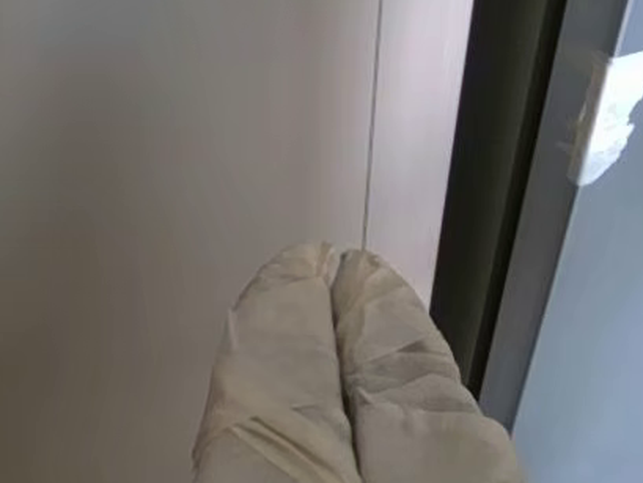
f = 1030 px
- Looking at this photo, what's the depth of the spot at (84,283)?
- 22.4 in
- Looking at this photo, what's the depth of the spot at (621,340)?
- 32.0 in
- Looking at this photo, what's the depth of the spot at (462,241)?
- 30.6 in
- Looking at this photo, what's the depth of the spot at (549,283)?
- 27.8 in
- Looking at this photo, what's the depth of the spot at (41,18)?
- 17.9 in
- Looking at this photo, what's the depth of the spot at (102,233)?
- 21.8 in
